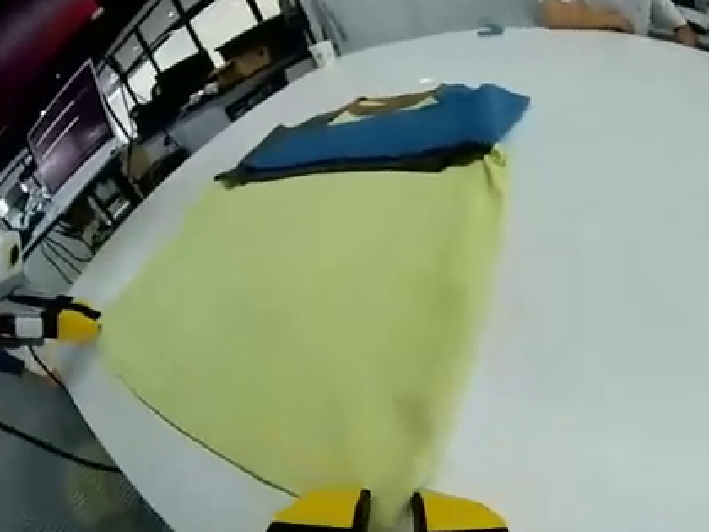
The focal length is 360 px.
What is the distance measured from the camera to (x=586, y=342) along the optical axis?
0.128m

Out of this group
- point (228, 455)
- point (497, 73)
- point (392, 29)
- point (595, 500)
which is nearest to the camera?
point (595, 500)

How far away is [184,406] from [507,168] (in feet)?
0.891

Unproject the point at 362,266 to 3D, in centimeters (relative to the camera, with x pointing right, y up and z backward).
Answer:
(0.5, 0.0, -21.3)

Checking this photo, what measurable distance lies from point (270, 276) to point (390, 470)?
0.159 m

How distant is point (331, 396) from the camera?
156 millimetres

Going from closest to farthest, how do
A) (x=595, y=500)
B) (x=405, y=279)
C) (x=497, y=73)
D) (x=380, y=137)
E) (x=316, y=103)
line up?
(x=595, y=500)
(x=405, y=279)
(x=380, y=137)
(x=497, y=73)
(x=316, y=103)

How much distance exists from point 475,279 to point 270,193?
0.784ft

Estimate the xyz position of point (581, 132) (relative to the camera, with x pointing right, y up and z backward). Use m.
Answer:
(0.195, 0.128, -0.255)

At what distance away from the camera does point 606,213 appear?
17.7 centimetres

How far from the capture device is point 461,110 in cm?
31.7

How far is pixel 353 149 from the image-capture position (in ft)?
1.090

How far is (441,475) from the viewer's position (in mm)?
112

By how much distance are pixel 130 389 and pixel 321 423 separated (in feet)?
0.576

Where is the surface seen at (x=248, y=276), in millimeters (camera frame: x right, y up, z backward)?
(-77, -6, -254)

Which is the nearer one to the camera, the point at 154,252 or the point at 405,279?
the point at 405,279

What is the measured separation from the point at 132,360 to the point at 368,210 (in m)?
0.224

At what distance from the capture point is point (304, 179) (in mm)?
338

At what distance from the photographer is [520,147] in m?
0.259

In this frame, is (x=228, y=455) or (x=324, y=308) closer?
(x=228, y=455)

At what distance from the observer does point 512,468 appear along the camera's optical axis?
10.4 centimetres

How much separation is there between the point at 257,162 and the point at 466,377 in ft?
1.163

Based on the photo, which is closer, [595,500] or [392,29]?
[595,500]
